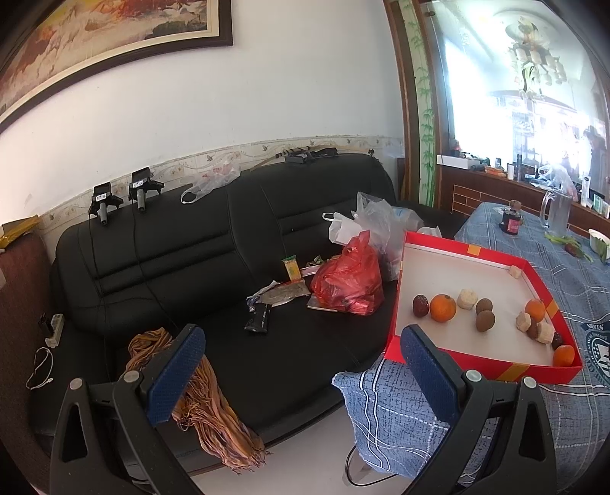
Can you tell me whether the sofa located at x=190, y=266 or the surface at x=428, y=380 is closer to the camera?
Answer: surface at x=428, y=380
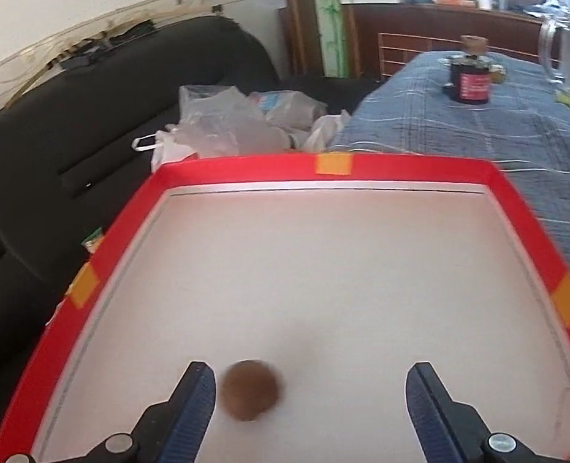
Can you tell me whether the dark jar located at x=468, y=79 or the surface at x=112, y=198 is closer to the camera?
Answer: dark jar located at x=468, y=79
